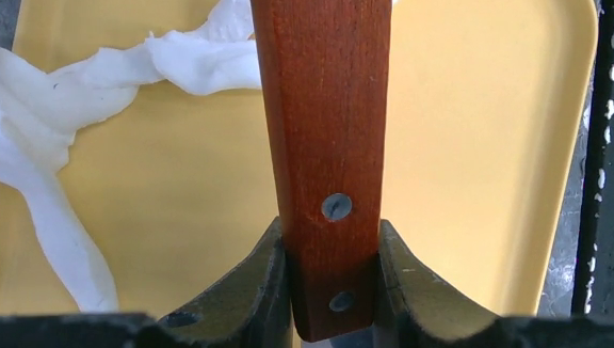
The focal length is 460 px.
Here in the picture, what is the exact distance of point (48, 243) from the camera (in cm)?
17.0

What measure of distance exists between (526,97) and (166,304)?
177 mm

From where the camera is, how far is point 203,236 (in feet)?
0.619

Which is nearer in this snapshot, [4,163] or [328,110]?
[328,110]

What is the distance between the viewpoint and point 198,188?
0.187m

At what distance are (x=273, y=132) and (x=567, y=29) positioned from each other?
0.556ft

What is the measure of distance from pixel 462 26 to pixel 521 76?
0.035 meters

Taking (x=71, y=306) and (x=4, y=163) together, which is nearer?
(x=4, y=163)

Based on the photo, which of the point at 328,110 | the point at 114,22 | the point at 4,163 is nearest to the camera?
the point at 328,110

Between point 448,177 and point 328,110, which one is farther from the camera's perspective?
point 448,177

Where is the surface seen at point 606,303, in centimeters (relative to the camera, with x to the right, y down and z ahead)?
(14.5, 6.3, 21.2)

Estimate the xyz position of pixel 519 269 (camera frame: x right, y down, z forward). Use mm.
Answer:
(96, 43, 201)

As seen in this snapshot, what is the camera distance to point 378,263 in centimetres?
11.1

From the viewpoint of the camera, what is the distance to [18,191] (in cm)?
17.6

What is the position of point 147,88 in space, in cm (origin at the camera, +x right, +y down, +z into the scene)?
(-6.1, -3.3, 18.3)

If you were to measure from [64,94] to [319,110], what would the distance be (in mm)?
108

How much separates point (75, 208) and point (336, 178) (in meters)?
0.128

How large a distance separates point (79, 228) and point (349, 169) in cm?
11.8

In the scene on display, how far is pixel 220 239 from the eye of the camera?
189 mm

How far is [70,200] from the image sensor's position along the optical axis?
0.182 m

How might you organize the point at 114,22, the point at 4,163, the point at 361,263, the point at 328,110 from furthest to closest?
the point at 114,22, the point at 4,163, the point at 361,263, the point at 328,110

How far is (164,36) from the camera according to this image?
168 mm

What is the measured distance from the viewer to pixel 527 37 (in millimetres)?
197
